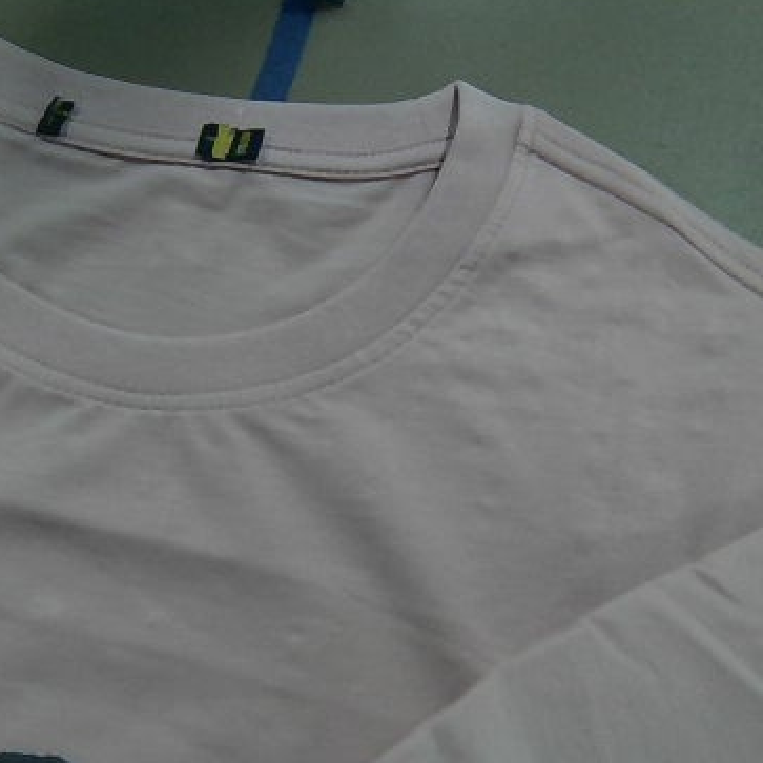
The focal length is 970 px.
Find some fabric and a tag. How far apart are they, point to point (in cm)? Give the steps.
Fabric: pixel (139, 549), depth ≈ 23.0 cm
Tag: pixel (223, 143), depth ≈ 26.6 cm
Gap in the image plane ≈ 10.9 cm
Depth gap = 26.6 − 23.0 = 3.6 cm
Straight-line distance = √(gap in the image plane² + depth gap²) = √(10.9² + 3.6²) = 11.5 cm
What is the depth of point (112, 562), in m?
0.23
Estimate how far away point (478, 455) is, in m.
0.23
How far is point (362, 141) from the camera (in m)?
0.26
